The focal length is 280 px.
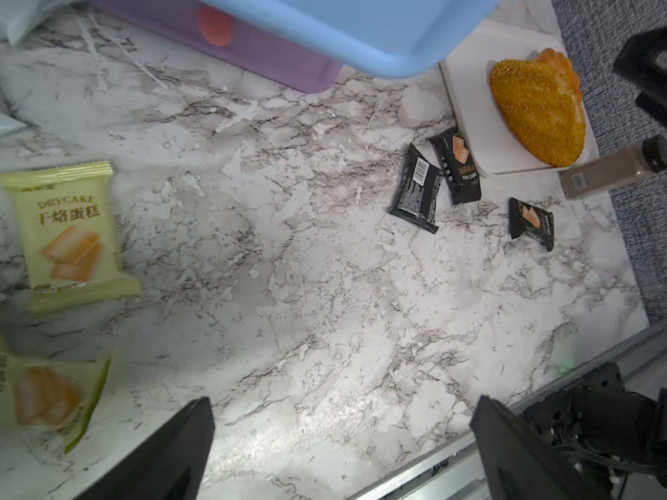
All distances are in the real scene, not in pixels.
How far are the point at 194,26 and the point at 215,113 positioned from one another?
2.23 inches

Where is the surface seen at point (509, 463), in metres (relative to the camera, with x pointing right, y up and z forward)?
(0.049, -0.056, 0.075)

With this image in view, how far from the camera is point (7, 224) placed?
17.3 centimetres

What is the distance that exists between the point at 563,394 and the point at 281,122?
0.42 meters

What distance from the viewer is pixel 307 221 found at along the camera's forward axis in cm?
24.7

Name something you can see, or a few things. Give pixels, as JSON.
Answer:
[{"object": "purple drawer", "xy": [268, 56]}]

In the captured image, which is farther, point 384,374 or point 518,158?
point 518,158

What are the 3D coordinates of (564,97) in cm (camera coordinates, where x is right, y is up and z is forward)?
(28.6, 17.7, 34.3)

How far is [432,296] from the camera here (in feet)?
0.93

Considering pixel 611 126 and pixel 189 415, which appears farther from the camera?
pixel 611 126

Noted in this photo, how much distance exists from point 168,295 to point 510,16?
0.59 meters

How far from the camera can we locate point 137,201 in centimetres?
20.1

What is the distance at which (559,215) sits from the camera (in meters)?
0.40

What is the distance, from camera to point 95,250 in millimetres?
174

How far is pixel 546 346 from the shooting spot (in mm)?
337

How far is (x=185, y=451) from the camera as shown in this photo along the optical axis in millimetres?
81

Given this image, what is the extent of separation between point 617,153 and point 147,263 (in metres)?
0.54

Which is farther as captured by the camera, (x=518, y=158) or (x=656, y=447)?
(x=518, y=158)
